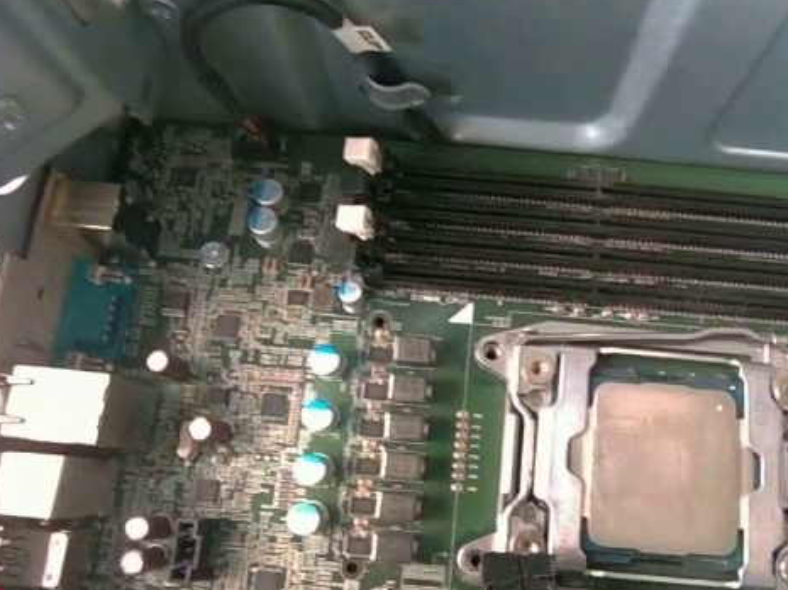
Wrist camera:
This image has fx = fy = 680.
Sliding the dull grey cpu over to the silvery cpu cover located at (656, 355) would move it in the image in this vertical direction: up.
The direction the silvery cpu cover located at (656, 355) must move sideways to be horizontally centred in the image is left.
